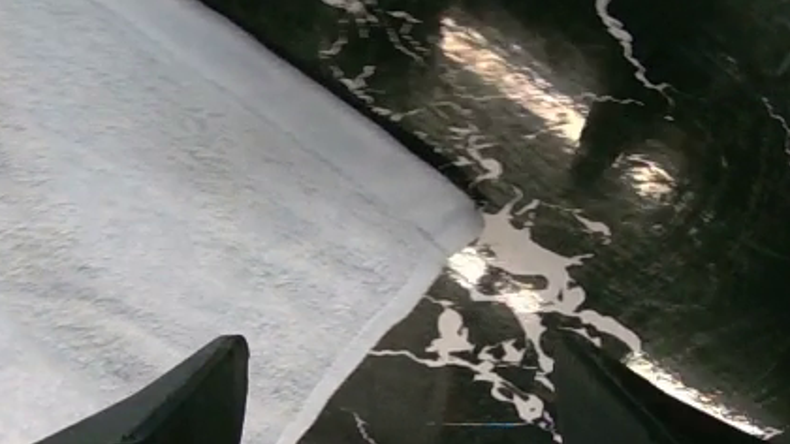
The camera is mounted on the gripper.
end effector to the towel at <68, 181> axial (metres) ... 0.058
the towel at <68, 181> horizontal side vs hand ... left
